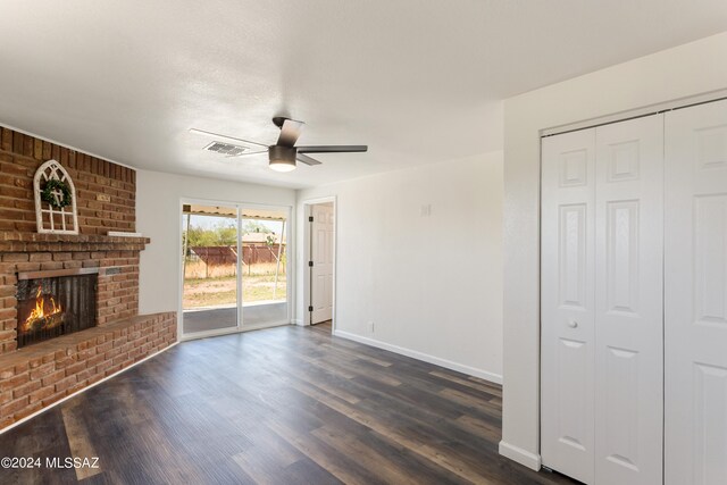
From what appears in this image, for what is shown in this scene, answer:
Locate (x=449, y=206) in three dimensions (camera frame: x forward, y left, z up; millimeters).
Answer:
(4152, -1028, 436)

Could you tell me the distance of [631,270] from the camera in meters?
1.96

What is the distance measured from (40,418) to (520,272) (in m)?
3.95

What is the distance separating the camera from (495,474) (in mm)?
2197

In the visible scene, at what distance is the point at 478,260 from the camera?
3881mm

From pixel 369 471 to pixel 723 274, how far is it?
2226 millimetres

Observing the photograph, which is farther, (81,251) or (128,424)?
(81,251)

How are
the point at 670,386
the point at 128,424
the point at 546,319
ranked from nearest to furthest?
the point at 670,386, the point at 546,319, the point at 128,424

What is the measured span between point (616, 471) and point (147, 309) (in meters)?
5.23

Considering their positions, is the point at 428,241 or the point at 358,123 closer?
the point at 358,123

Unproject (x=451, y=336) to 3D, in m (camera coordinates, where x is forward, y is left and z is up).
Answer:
(4.11, -1.05, -1.12)

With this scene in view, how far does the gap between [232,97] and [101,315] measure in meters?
3.32

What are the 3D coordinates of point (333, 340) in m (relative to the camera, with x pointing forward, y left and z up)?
(5.30, 0.46, -1.50)

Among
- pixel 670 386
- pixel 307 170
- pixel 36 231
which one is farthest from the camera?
pixel 307 170

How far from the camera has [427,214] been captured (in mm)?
4375

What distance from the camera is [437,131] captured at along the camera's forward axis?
3.12m

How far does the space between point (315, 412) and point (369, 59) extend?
274cm

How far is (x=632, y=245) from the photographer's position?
1957mm

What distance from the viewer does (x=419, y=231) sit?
4.46m

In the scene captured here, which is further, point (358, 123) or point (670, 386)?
point (358, 123)

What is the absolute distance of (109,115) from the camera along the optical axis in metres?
2.77

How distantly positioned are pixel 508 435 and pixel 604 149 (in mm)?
1966

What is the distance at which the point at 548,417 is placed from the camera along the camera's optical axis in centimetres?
224
